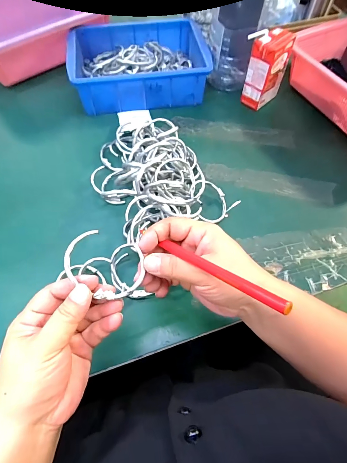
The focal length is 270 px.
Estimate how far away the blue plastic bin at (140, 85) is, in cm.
51.6
